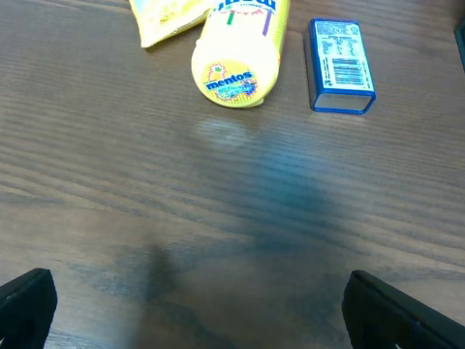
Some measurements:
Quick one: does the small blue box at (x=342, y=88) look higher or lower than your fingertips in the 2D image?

higher

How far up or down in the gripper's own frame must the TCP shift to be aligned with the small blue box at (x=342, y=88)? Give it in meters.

up: 0.032 meters

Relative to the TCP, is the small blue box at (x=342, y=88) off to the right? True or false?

true

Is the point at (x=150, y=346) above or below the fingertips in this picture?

below

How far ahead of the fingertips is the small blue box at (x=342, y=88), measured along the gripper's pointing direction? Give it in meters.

approximately 0.144 meters

